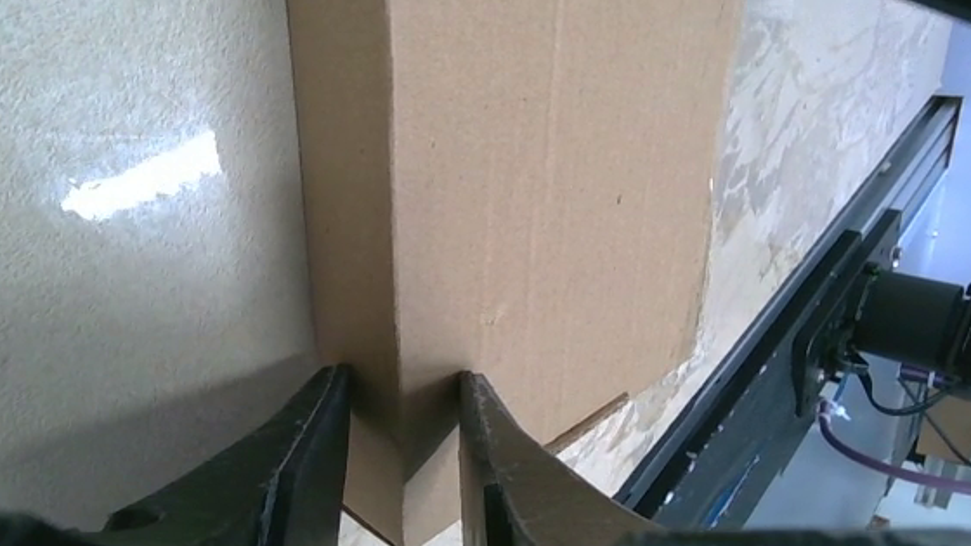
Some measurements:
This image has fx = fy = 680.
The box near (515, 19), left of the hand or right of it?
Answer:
right
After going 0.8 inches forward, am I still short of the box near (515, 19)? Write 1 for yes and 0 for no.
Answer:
1
